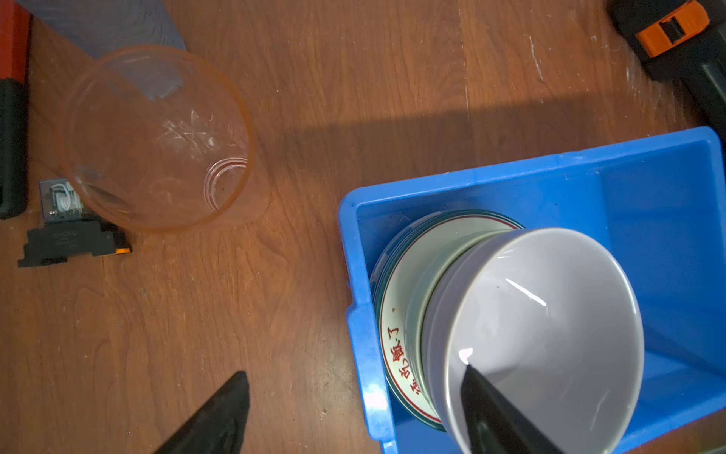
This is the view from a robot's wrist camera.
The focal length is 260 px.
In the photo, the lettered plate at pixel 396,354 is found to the right of the gripper.
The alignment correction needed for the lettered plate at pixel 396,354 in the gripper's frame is 4 cm right and 11 cm down.
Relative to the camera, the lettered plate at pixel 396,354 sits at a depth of 24 cm.
